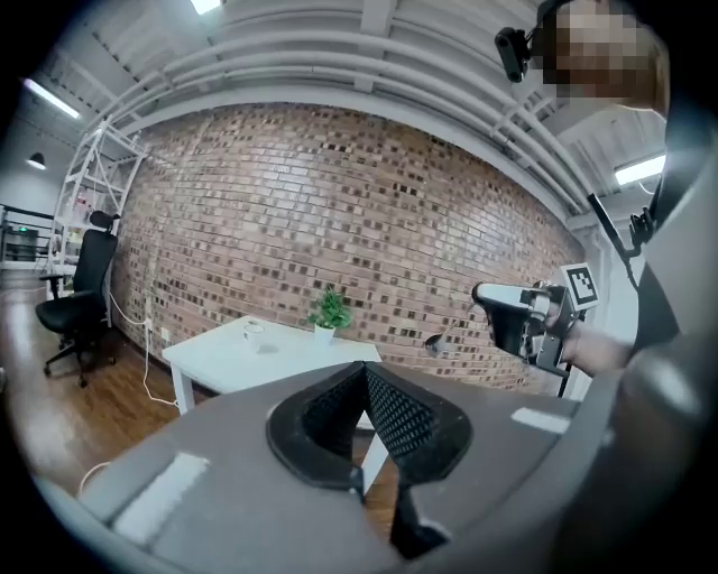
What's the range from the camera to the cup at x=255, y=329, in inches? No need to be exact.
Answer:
Roughly 22 in.
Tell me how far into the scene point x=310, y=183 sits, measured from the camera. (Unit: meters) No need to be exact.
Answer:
Roughly 0.94 m.
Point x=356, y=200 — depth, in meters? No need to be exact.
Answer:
Roughly 0.97 m.
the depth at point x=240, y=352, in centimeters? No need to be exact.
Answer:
Roughly 54 cm.
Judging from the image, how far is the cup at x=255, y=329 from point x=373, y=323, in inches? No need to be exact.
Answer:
Roughly 25 in.
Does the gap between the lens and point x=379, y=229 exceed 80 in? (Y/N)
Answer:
N.
